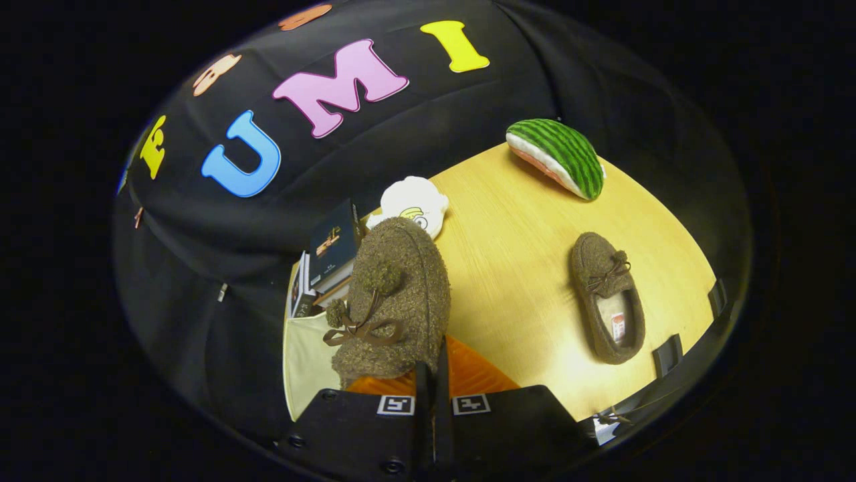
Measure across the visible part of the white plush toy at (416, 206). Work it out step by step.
Real span ≈ 16.1 cm
Opposite edges: (380, 200), (446, 211)
Span in the image = √((446 − 380)² + (211 − 200)²) = 67 px
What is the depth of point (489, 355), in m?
0.31
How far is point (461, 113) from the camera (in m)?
0.63
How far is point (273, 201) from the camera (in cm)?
63.2
